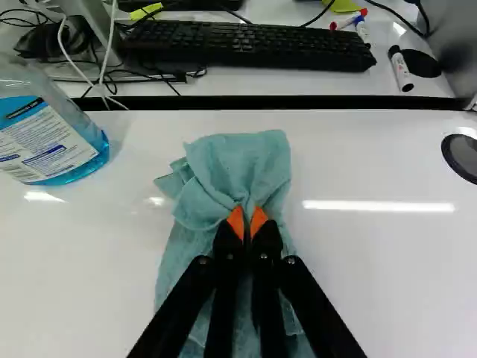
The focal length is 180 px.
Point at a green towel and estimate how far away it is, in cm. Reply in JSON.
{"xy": [226, 171], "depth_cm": 17.7}
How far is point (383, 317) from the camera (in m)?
0.169
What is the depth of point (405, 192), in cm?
22.6
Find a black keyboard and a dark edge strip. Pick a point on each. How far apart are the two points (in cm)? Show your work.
Black keyboard: pixel (224, 44), depth ≈ 30.6 cm
Dark edge strip: pixel (161, 102), depth ≈ 29.6 cm
Gap across the image ≈ 14.9 cm
Depth gap = 30.6 - 29.6 = 1.0 cm
Straight-line distance = √(gap across the image² + depth gap²) = √(14.9² + 1.0²) = 14.9 cm
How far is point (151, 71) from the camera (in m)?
0.307
